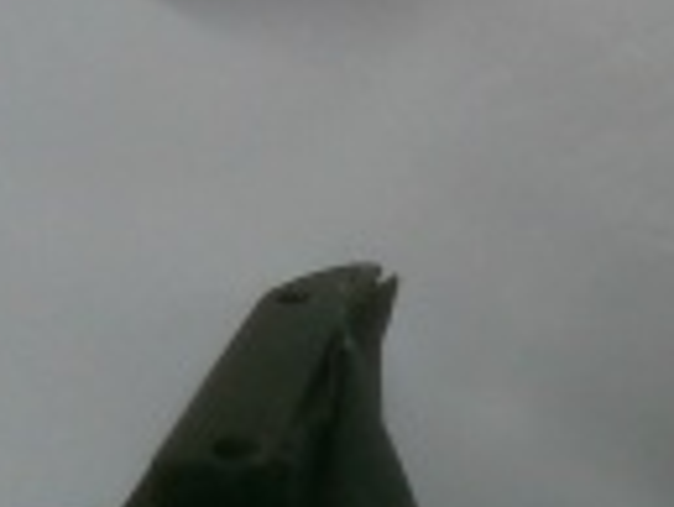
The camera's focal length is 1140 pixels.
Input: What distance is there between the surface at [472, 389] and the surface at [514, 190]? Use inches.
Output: 0.9 inches
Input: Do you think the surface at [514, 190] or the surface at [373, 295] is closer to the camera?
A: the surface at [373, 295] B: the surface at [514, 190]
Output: A: the surface at [373, 295]
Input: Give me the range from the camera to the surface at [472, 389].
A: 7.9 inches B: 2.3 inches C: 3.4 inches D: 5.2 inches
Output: D: 5.2 inches
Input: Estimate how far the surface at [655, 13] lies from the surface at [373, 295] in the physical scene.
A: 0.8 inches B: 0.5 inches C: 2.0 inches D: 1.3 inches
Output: C: 2.0 inches
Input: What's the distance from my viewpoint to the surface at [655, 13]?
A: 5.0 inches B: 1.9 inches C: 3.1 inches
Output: A: 5.0 inches
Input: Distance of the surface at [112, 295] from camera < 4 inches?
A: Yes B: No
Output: B: No
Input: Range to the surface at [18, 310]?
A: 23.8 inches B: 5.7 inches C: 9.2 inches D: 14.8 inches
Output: B: 5.7 inches
